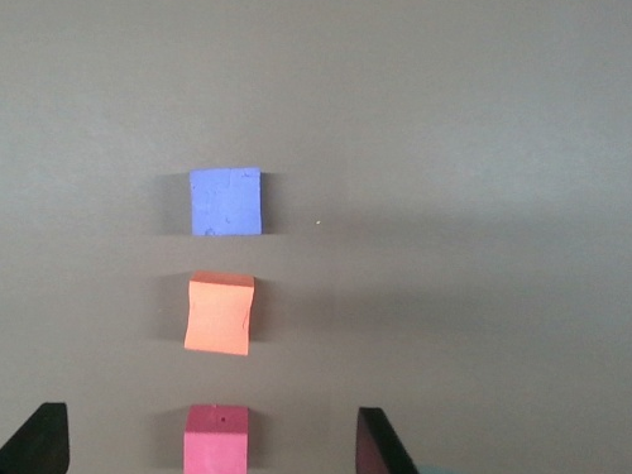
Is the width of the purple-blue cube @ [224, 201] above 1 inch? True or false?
True.
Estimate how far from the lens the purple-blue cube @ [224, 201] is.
The purple-blue cube @ [224, 201] sits about 16.9 inches away.
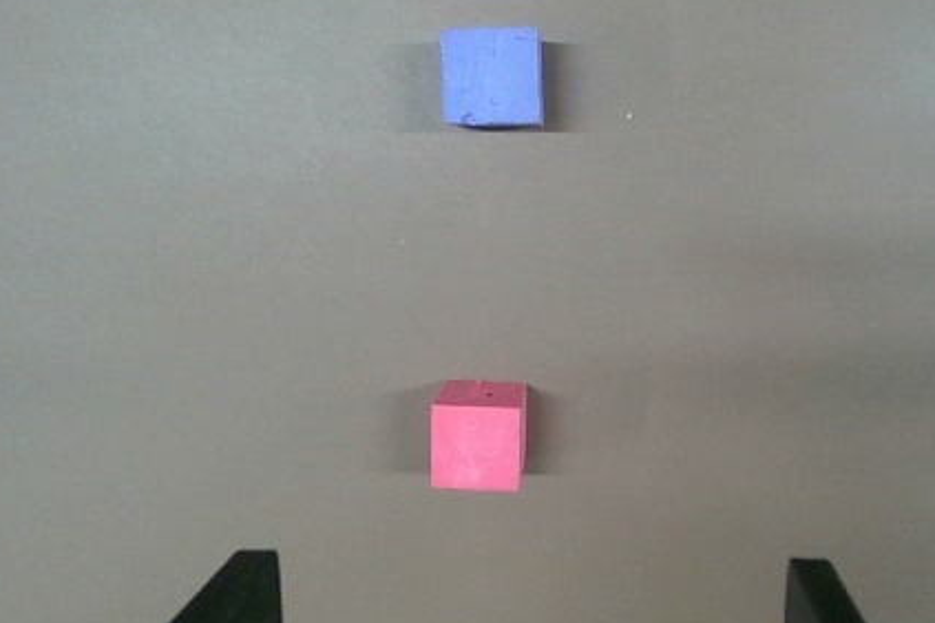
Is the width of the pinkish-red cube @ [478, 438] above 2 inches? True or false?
True.
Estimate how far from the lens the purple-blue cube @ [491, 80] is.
The purple-blue cube @ [491, 80] sits about 21.2 inches away.
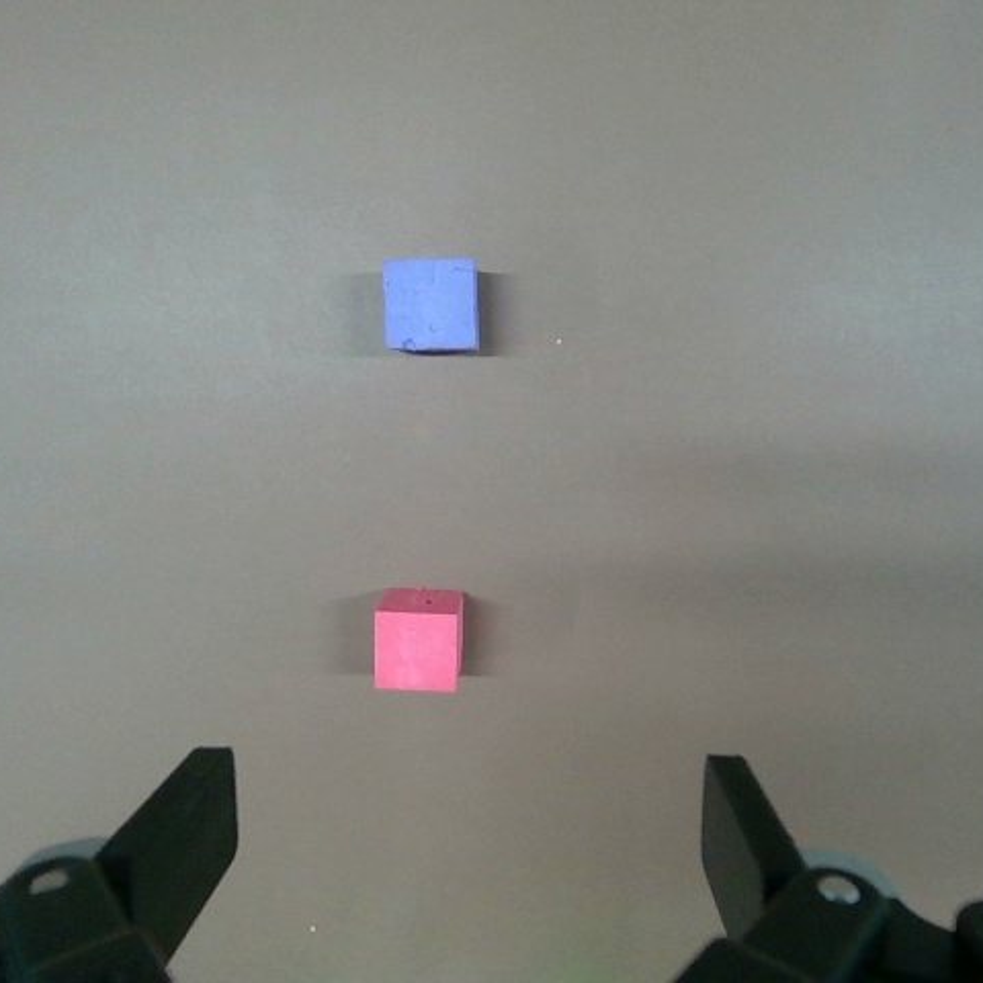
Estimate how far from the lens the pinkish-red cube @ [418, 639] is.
The pinkish-red cube @ [418, 639] sits about 22.5 inches away.
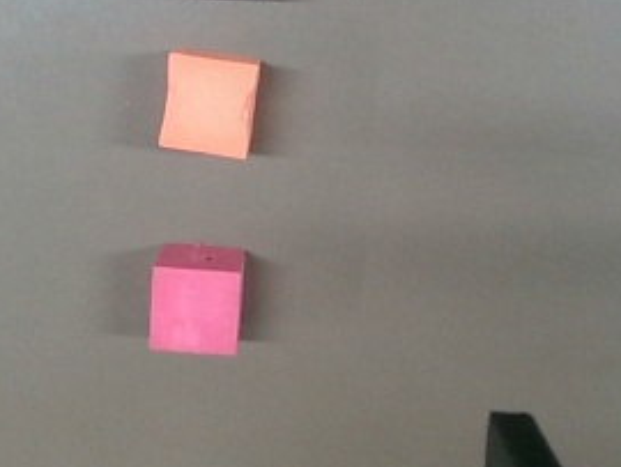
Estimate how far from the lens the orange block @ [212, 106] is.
The orange block @ [212, 106] sits about 23.5 inches away.
